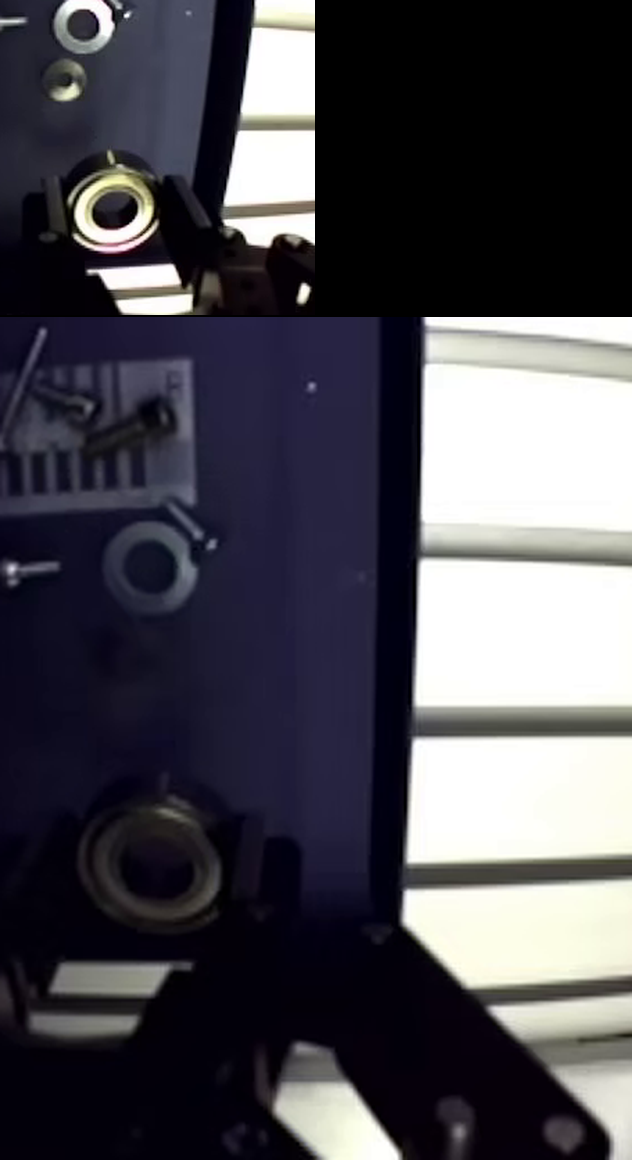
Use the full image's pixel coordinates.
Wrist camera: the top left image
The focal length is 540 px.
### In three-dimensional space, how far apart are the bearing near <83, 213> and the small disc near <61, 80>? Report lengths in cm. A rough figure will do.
6

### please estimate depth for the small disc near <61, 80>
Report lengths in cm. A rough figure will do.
21

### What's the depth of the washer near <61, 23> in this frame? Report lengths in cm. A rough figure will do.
20

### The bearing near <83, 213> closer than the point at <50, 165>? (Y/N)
Y.

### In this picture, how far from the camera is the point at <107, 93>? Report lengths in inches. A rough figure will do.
9

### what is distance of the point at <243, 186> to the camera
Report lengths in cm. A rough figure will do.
27

